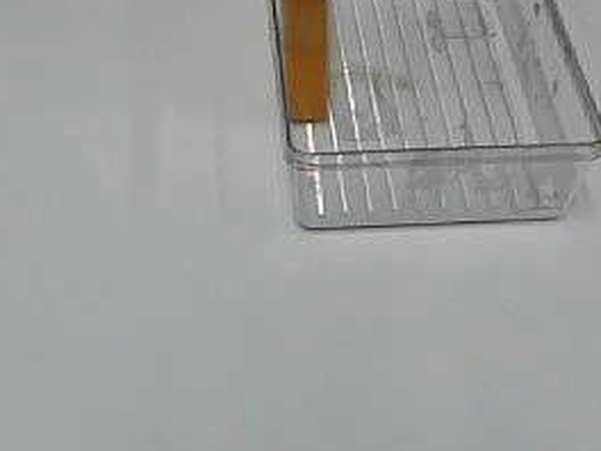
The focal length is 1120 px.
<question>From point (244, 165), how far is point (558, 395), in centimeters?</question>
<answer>17.2 cm</answer>
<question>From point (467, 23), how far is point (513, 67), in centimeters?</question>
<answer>3.9 cm</answer>
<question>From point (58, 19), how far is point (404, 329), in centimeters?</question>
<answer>24.9 cm</answer>
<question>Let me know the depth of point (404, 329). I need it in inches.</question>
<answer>17.5 in</answer>
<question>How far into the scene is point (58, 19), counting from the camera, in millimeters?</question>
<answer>566 mm</answer>
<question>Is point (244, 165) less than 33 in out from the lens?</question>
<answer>yes</answer>
